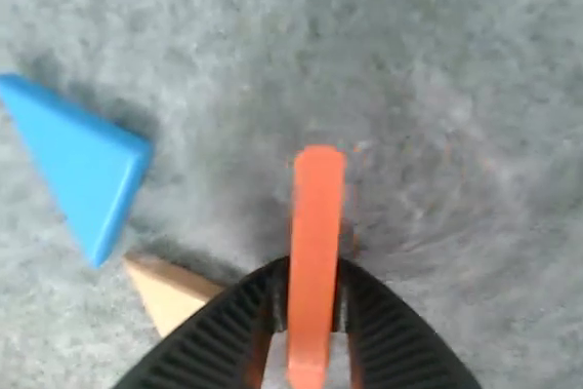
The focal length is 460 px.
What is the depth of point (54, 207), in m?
0.120
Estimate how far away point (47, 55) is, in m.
0.106
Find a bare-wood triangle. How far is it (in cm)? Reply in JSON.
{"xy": [167, 288], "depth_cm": 11.6}
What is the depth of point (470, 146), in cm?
10.6
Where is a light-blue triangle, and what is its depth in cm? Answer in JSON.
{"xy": [80, 174], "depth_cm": 10.5}
